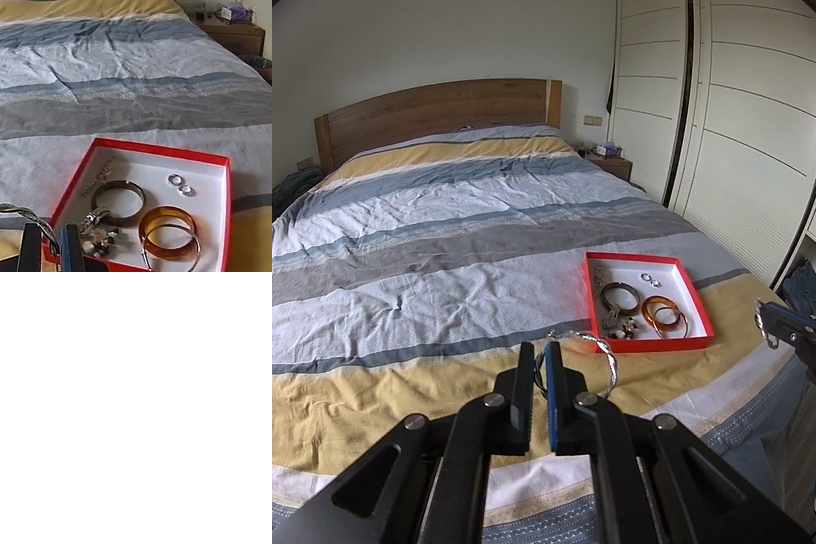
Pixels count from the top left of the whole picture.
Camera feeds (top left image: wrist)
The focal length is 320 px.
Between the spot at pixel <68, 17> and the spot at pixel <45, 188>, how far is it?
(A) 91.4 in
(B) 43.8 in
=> B
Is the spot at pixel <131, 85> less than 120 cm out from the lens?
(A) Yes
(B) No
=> A
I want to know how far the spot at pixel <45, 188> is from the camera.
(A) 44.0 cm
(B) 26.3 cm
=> A
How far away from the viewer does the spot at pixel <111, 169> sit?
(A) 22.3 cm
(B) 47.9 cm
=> B
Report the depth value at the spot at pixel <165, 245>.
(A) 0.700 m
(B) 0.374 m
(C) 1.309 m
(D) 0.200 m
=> B
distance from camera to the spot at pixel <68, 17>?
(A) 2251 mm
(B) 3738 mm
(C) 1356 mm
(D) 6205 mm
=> C
